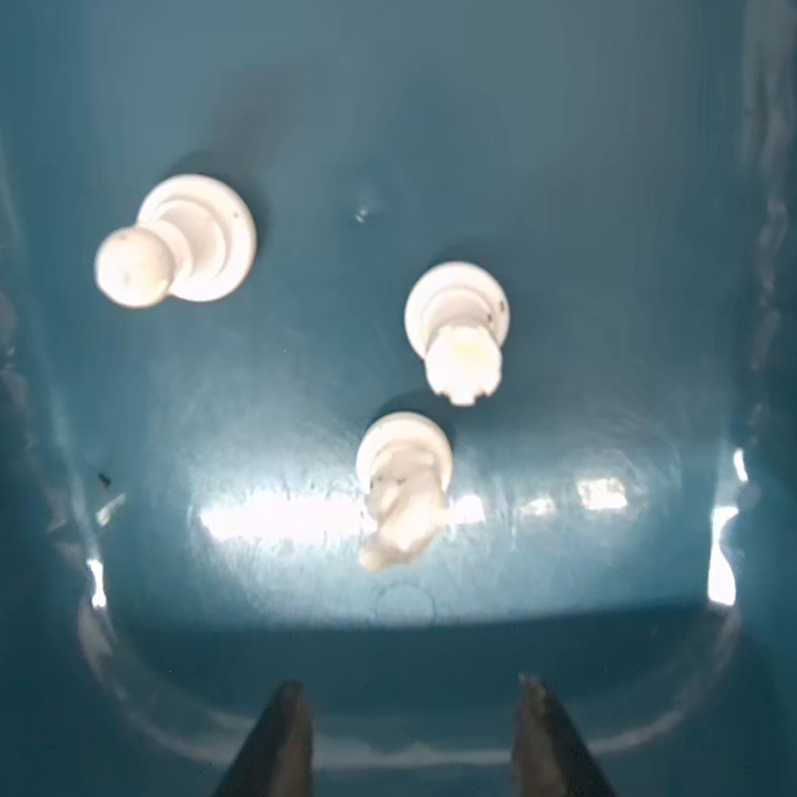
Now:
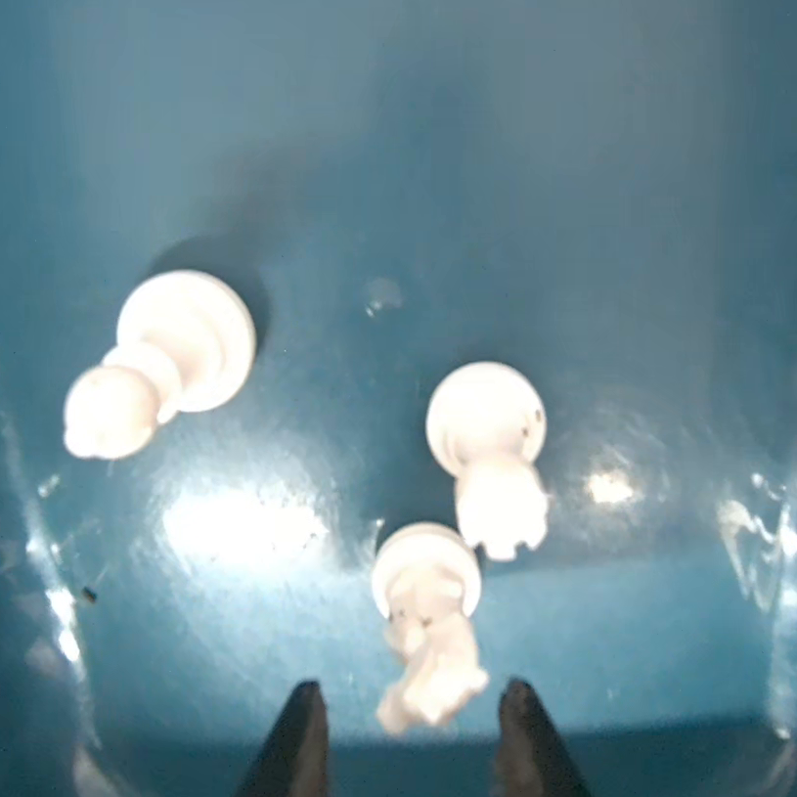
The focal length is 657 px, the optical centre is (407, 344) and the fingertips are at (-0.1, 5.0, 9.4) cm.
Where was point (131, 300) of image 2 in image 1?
[150, 197]
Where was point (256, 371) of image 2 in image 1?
[256, 269]
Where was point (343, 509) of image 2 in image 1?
[332, 405]
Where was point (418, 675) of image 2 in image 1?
[391, 517]
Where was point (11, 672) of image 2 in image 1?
[33, 544]
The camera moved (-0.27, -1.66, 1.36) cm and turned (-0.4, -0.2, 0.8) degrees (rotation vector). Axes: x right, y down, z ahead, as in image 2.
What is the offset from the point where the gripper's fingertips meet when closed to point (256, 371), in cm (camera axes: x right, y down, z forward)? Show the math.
In image 1: (256, 269)
Lens distortion: small
Without the rotation = (256, 269) rotated by (0.4, 0.2, -0.8) degrees = (257, 267)
Disparity in y = 267 - 371 = -104 px
Pixels from centre = 267 - 344 = -77 px
Depth = (focal length · move down - pixels from centre · move ahead) / disparity = (657 · (-1.66) - (-77) · 1.36) / (-104) = (-1090.62 - (-104.72)) / (-104) = -985.9 / (-104) = 9.5 cm
Right of the camera = (x - centre x) · depth / focal length = (256 - 407) · 9.5 / 657 = -2.2 cm
Down from the camera = (y - centre y) · depth / focal length = (371 - 344) · 9.5 / 657 = 0.4 cm
Offset = (right, down, depth) - fingertips = (-2.2, 0.4, 9.5) - (-0.1, 5.0, 9.4) = (-2.1, -4.6, 0.1) cm
Between the fingers? no
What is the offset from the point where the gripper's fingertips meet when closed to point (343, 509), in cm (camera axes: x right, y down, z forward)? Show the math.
In image 1: (332, 405)
Lens distortion: small
Without the rotation = (332, 405) rotated by (0.4, 0.2, -0.8) degrees = (335, 401)
Disparity in y = 401 - 509 = -108 px
Pixels from centre = 401 - 344 = 57 px
Depth = (focal length · move down - pixels from centre · move ahead) / disparity = (657 · (-1.66) - 57 · 1.36) / (-108) = (-1090.62 - 77.52) / (-108) = -1168.14 / (-108) = 10.8 cm
Right of the camera = (x - centre x) · depth / focal length = (343 - 407) · 10.8 / 657 = -1.1 cm
Down from the camera = (y - centre y) · depth / focal length = (509 - 344) · 10.8 / 657 = 2.7 cm
Offset = (right, down, depth) - fingertips = (-1.1, 2.7, 10.8) - (-0.1, 5.0, 9.4) = (-1.0, -2.3, 1.4) cm
Between the fingers? no
